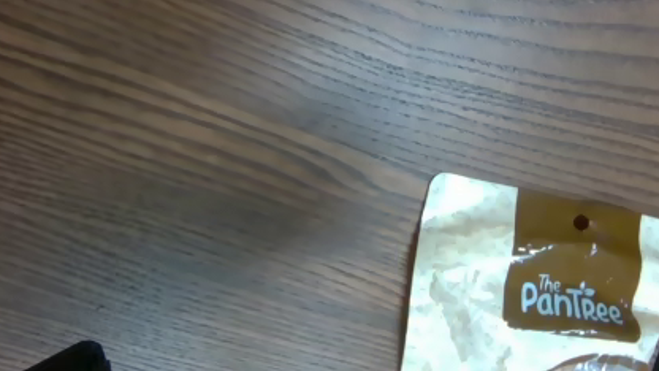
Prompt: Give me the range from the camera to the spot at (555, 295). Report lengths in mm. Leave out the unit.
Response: 248

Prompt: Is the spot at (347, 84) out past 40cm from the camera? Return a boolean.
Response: False

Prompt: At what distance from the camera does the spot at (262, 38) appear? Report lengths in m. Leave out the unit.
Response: 0.218

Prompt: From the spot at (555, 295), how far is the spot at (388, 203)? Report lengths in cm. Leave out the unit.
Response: 9.7

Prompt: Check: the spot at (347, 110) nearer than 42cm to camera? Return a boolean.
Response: True

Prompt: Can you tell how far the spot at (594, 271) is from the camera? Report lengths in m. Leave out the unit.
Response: 0.249

